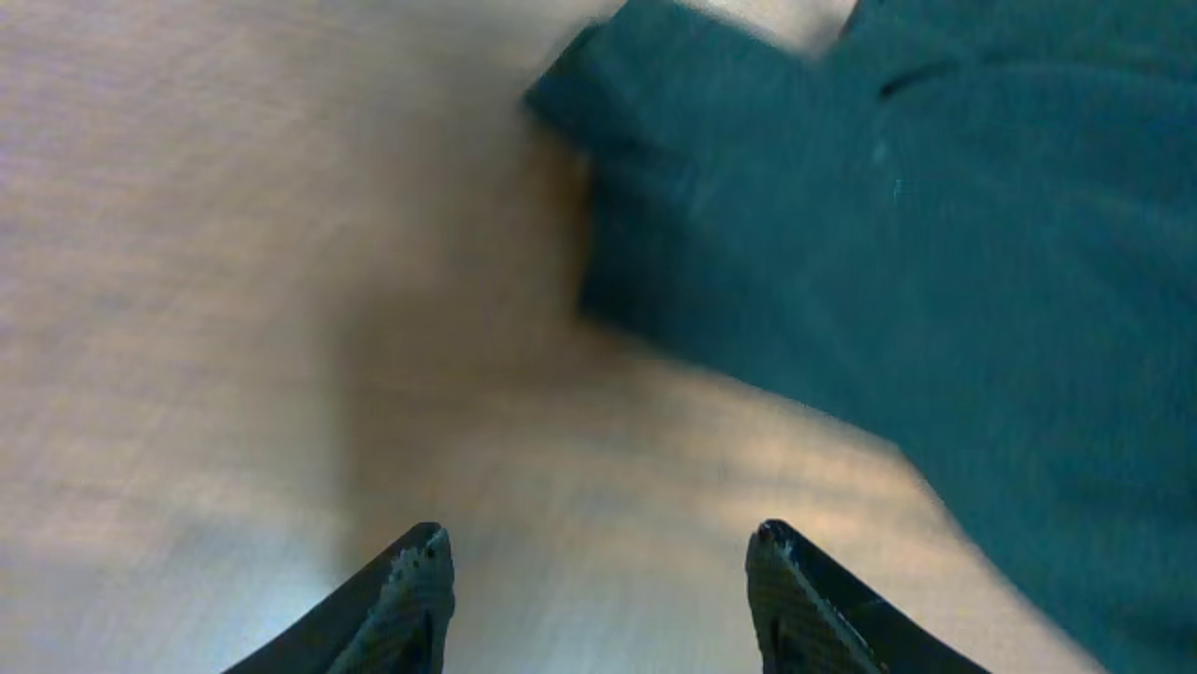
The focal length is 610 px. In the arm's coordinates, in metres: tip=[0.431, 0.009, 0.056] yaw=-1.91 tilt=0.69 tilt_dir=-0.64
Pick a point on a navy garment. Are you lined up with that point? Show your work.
Navy garment: at (894, 214)
Where the gripper would land if it went straight down: (539, 515)
Offset right in the image ≈ 0.115 m
Offset up in the image ≈ 0.094 m
Image right, in the arm's axes = (cos(yaw), sin(yaw)) = (cos(-1.91), sin(-1.91)) = (-0.333, -0.943)
Image up, in the arm's axes = (-sin(yaw), cos(yaw)) = (0.943, -0.333)
Move = offset right × image right + offset up × image up = 0.115 × (-0.333, -0.943) + 0.094 × (0.943, -0.333) = (0.050, -0.140) m
New position = tip + move = (0.431, 0.009) + (0.050, -0.140) = (0.481, -0.131) m
Length of the move = √(0.050² + (-0.140)²) = 0.149 m
Lined up (within 0.02 m)? 0.149 ≥ 0.02, so no
